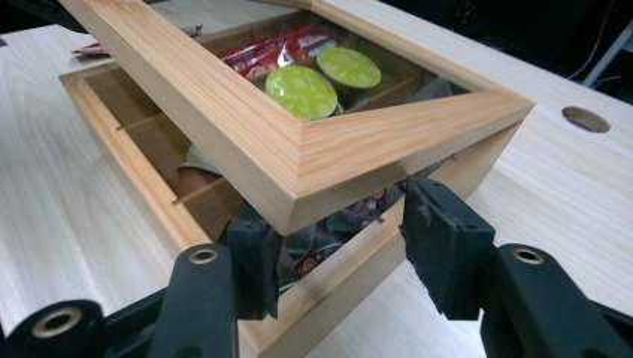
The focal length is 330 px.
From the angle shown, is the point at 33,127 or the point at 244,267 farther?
the point at 33,127

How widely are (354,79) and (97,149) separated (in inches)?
8.79

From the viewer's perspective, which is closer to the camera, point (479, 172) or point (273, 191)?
point (273, 191)

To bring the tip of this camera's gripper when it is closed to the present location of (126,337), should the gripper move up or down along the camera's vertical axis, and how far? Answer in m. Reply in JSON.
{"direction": "down", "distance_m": 0.022}

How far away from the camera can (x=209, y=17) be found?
477mm

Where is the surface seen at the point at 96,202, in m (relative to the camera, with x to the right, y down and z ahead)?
(-0.163, 0.018, 0.239)

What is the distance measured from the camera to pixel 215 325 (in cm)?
4.9

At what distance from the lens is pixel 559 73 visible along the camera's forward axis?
1.778 m

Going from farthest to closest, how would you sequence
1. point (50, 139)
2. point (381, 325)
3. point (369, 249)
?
point (50, 139) > point (381, 325) > point (369, 249)

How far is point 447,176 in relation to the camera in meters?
0.180

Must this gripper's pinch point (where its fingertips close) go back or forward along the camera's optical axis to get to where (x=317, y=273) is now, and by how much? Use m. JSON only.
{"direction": "forward", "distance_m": 0.022}

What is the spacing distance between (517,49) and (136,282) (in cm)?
227.3

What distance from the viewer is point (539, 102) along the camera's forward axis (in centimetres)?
39.0

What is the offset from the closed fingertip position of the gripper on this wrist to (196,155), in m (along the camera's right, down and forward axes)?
(-0.082, -0.020, 0.086)

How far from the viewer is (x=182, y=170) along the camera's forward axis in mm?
195

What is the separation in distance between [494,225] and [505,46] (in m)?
2.137

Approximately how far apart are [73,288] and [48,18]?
0.158m

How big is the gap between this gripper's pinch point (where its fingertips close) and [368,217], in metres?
0.069

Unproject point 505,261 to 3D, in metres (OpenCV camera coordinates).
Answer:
(0.037, 0.016, 0.064)

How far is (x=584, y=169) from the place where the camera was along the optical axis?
31.2 cm

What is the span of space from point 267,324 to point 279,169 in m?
0.072

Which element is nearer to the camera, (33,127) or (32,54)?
(33,127)

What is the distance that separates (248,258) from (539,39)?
6.609 feet

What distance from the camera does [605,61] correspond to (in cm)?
155.3

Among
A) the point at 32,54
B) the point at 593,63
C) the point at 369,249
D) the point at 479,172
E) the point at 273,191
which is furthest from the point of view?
the point at 593,63

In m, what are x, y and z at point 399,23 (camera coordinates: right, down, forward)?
(0.134, -0.249, 0.517)

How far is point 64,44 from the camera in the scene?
39.0 centimetres
